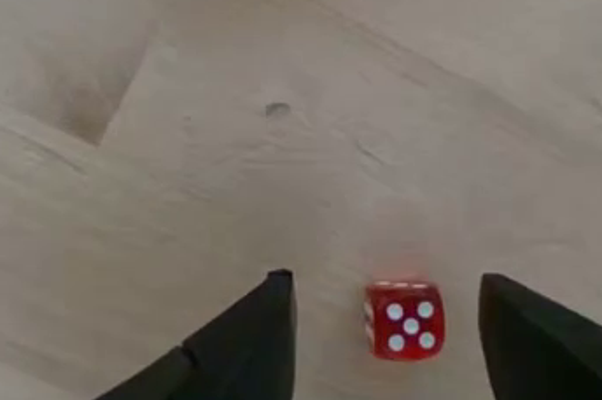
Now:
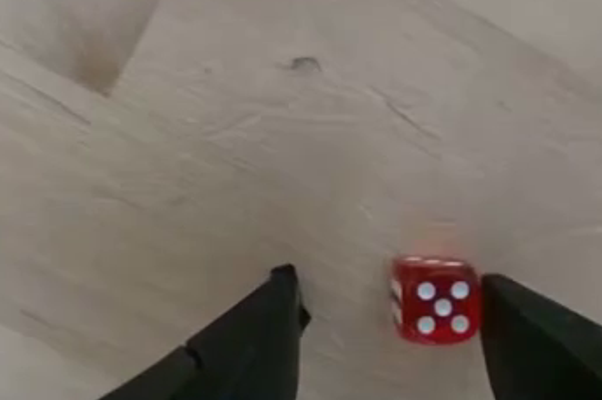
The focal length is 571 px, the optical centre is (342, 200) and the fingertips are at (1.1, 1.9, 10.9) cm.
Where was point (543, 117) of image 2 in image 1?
[493, 149]
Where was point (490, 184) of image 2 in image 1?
[450, 211]
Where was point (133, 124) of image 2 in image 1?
[122, 170]
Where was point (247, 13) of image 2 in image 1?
[223, 66]
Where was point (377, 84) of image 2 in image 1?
[343, 125]
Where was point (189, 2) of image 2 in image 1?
[170, 57]
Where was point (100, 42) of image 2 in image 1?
[89, 95]
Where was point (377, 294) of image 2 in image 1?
[350, 315]
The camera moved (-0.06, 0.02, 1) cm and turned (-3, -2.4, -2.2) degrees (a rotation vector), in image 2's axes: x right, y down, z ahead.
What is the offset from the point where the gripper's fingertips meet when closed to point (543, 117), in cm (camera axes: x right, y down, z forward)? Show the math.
In image 1: (493, 149)
Lens distortion: small
With the camera's turn undone = (493, 149) rotated by (3, 2.4, 2.2) degrees = (522, 124)
Parallax in x = 522 - 543 = -21 px
Pixels from centre = 522 - 342 = 180 px
Depth = (focal length × move right - pixels from centre × move ahead) / parallax = (571 × (-0.06) - 180 × 1) / (-21) = (-34.26 - 180) / (-21) = -214.26 / (-21) = 10.2 cm
Right of the camera = (x - centre x) × depth / focal length = (543 - 342) × 10.2 / 571 = 3.6 cm
Down from the camera = (y - centre y) × depth / focal length = (117 - 200) × 10.2 / 571 = -1.5 cm
From the fingertips = (right, down, depth) - fingertips = (3.6, -1.5, 10.2) - (1.1, 1.9, 10.9) = (2.5, -3.4, -0.7) cm
Would closing now pinch that exact spot? no
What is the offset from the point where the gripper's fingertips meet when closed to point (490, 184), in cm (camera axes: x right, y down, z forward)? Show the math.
In image 1: (450, 211)
Lens distortion: small
With the camera's turn undone = (450, 211) rotated by (3, 2.4, 2.2) degrees = (475, 186)
Parallax in x = 475 - 490 = -15 px
Pixels from centre = 475 - 342 = 133 px
Depth = (focal length × move right - pixels from centre × move ahead) / parallax = (571 × (-0.06) - 133 × 1) / (-15) = (-34.26 - 133) / (-15) = -167.26 / (-15) = 11.2 cm
Right of the camera = (x - centre x) × depth / focal length = (490 - 342) × 11.2 / 571 = 2.9 cm
Down from the camera = (y - centre y) × depth / focal length = (184 - 200) × 11.2 / 571 = -0.3 cm
From the fingertips = (right, down, depth) - fingertips = (2.9, -0.3, 11.2) - (1.1, 1.9, 10.9) = (1.8, -2.2, 0.3) cm
Would closing now pinch that exact spot? no
